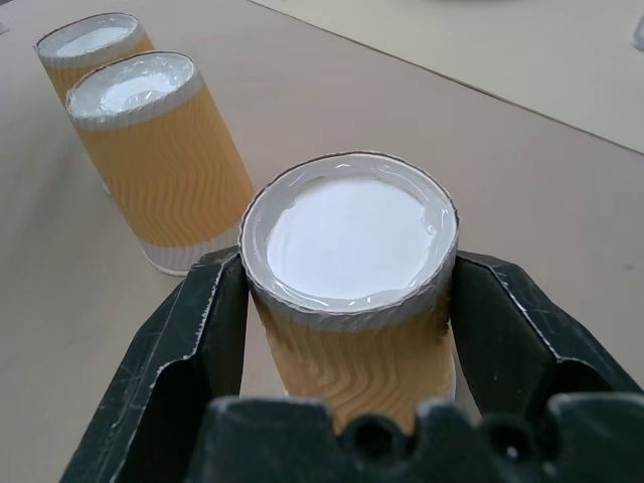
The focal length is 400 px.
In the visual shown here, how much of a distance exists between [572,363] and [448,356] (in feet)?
0.169

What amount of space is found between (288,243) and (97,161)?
0.386 feet

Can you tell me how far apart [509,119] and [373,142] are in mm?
89

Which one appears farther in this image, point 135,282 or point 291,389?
point 135,282

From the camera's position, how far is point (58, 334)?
0.610 ft

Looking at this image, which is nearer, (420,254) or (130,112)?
(420,254)

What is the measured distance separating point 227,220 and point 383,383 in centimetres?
12.4

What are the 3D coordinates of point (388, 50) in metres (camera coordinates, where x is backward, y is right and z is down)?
(-0.338, 0.062, -0.161)

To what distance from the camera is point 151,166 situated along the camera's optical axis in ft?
0.539

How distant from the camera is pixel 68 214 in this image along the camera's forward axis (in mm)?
242

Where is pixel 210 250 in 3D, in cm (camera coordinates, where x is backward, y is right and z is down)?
(-19.5, -5.2, 0.5)

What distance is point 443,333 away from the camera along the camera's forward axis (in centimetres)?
9.9

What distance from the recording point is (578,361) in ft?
0.197

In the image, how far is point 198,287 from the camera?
0.258ft

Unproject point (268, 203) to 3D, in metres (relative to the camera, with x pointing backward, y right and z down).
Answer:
(-0.106, -0.013, -0.010)

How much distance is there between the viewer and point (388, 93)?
294mm

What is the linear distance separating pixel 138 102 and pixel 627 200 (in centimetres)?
23.2

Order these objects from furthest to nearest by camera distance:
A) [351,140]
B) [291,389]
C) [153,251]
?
1. [351,140]
2. [153,251]
3. [291,389]

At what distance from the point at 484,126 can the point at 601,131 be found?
0.215 ft

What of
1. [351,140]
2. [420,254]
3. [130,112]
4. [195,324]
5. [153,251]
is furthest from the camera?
[351,140]

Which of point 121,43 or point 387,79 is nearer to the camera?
point 121,43

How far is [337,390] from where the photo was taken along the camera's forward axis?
95mm

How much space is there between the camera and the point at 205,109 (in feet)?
0.560
